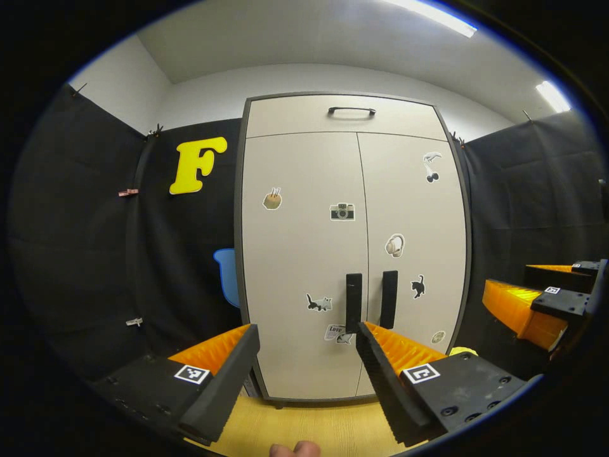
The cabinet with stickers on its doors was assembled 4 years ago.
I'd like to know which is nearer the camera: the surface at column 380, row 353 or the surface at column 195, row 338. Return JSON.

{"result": "surface at column 380, row 353"}

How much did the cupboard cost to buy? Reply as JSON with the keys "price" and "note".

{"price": null, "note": "The photo can't show what the cupboard cost."}

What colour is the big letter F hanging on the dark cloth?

The letter F is yellow.

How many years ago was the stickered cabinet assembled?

It was assembled 4 years ago.

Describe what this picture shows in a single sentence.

A wide-angle view shows a pale cabinet with two doors decorated with stickers, standing between dark cloth hangings, with black and orange gripper fingers in the foreground.

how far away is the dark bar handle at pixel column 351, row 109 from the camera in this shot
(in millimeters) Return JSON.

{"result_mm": 427}

